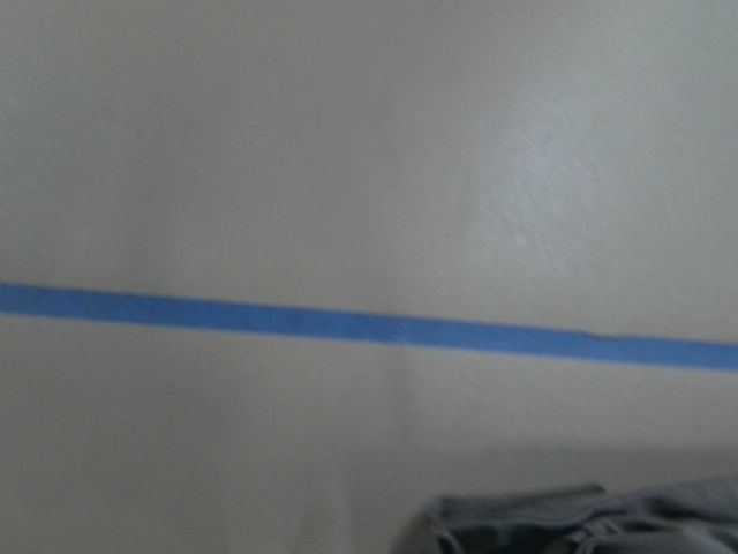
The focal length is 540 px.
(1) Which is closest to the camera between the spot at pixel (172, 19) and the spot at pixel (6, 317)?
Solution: the spot at pixel (6, 317)
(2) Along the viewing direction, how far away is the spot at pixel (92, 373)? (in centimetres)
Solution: ~17.0 centimetres
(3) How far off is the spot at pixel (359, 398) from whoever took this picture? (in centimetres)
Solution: ~17.6 centimetres
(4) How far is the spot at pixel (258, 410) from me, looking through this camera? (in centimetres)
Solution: ~17.2 centimetres
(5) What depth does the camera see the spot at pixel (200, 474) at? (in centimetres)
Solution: ~16.5 centimetres
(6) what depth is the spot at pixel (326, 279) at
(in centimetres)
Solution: ~18.8 centimetres
